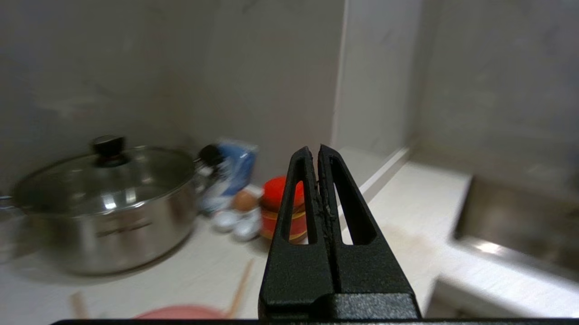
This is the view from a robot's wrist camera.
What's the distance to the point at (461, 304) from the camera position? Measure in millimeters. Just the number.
406

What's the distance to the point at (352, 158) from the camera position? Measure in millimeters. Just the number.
517

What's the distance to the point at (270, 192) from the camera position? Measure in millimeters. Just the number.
447

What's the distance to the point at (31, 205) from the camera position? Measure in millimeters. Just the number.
396

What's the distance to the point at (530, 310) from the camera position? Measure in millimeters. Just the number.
366

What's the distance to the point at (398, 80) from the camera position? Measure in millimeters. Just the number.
603

